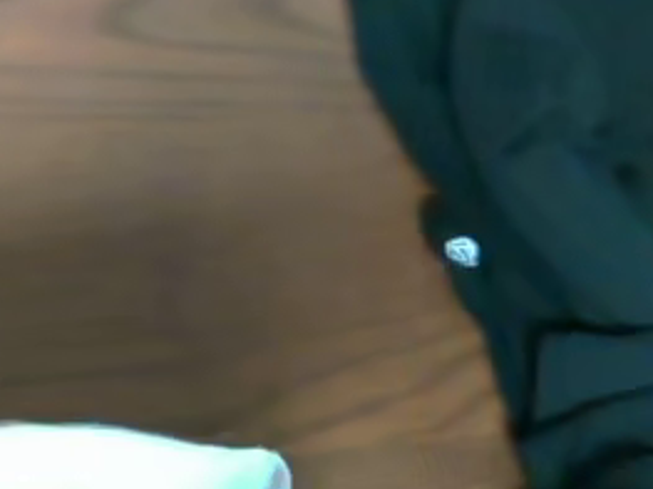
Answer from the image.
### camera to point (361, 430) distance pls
Somewhere near 40.6 centimetres.

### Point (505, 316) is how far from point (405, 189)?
9.1 centimetres or so.

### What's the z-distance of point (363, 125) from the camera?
47.7 centimetres from the camera.

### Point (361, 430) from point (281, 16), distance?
roughly 25.4 centimetres

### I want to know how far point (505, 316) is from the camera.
Somewhere near 43.1 centimetres.

